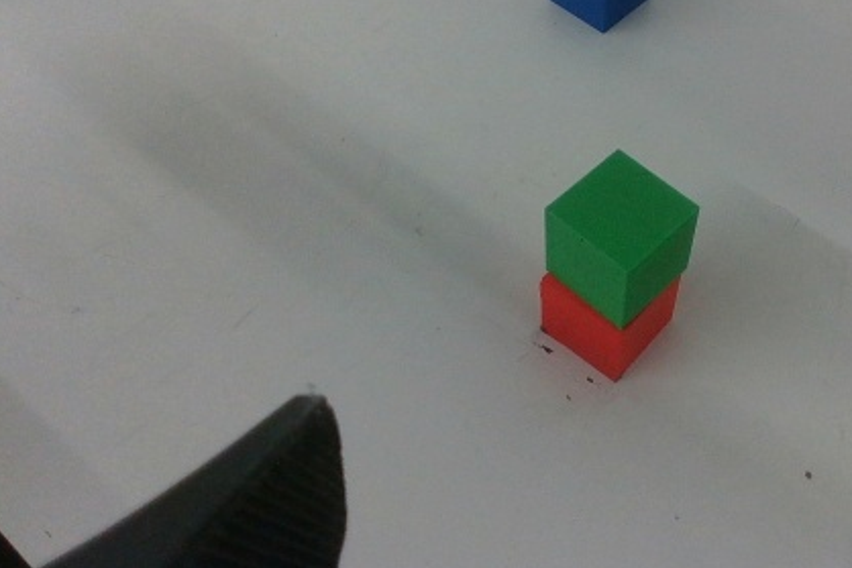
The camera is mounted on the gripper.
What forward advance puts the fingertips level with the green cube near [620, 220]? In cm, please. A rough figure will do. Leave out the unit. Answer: 27
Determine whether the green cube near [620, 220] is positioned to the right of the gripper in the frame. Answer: Yes.
